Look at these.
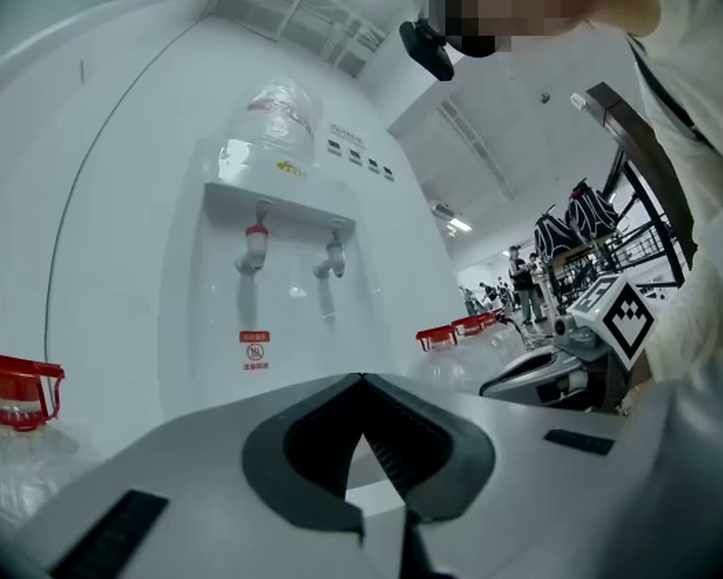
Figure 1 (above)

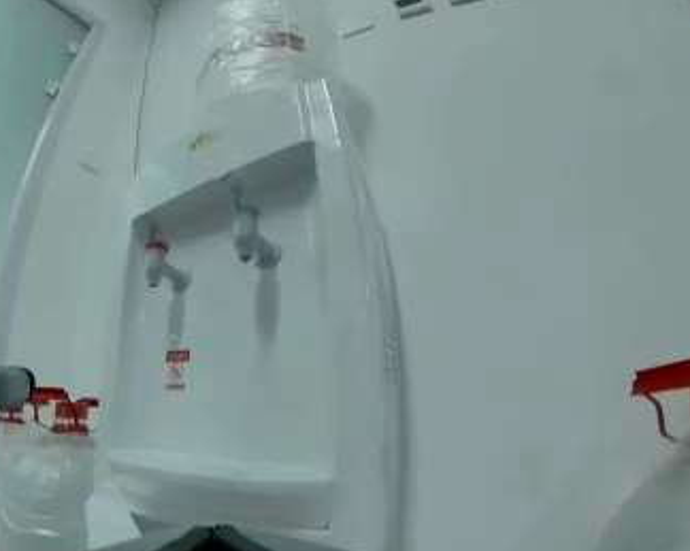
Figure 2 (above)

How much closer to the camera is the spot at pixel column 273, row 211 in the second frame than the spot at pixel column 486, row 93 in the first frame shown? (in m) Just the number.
1.777
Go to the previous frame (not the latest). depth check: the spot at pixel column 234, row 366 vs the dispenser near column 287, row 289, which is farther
dispenser near column 287, row 289
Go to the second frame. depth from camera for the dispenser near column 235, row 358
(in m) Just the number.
0.281
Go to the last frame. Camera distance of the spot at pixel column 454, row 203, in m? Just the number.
0.588
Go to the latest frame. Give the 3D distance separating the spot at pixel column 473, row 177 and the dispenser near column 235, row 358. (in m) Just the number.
0.515
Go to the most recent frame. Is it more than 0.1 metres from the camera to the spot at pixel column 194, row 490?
Yes
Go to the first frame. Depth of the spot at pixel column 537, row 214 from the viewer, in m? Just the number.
4.580
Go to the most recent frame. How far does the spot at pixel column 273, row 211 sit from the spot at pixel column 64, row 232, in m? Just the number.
0.981
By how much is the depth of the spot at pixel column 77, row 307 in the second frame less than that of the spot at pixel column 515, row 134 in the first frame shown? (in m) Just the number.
2.052
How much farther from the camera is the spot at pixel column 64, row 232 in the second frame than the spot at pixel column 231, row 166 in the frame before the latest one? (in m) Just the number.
0.604
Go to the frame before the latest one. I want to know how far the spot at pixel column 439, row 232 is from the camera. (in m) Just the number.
1.371
